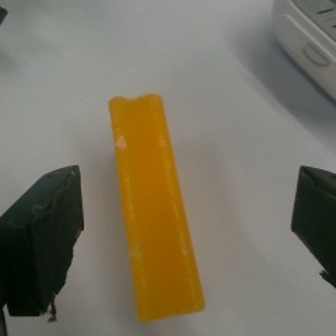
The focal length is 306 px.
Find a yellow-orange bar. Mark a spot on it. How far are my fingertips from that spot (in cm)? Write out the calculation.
Where the fingertips would meet: pixel (186, 185), depth ~ 11.2 cm
Yellow-orange bar: pixel (157, 210), depth ~ 14.6 cm
Forward = object depth - fingertip depth = 14.6 - 11.2 = 3.4 cm
Right of the fingertips ~ -1.1 cm
Down from the fingertips ~ 1.4 cm
Straight-line distance = sqrt(forward**2 + right**2 + down**2) = sqrt(3.4**2 + (-1.1)**2 + 1.4**2) = 3.8 cm
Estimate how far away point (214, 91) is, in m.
0.24
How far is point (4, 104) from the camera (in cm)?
22.9
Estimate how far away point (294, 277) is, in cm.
19.2
